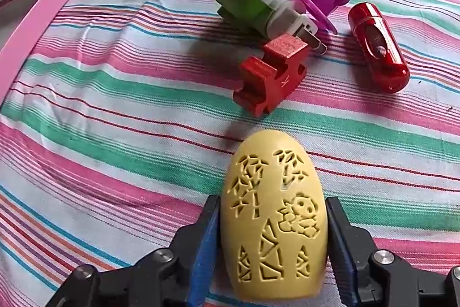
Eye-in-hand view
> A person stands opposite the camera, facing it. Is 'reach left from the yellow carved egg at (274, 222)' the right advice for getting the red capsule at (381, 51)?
Yes
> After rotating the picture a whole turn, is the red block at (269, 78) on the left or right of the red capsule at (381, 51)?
Left
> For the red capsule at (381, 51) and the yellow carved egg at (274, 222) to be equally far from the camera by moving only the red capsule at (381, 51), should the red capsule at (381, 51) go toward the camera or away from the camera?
Toward the camera
